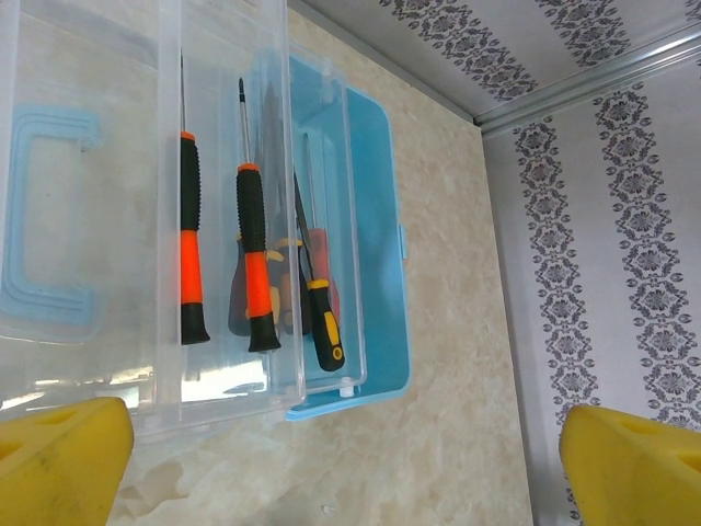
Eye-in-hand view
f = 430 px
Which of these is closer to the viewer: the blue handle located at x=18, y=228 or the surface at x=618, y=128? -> blue handle located at x=18, y=228
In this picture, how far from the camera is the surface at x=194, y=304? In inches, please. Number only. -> 7.2
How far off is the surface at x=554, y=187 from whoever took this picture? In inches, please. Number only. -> 28.8
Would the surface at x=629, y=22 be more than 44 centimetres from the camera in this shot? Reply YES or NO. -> YES
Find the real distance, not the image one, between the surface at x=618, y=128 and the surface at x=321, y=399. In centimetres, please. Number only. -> 65.7
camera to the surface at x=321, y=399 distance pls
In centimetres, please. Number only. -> 30.2
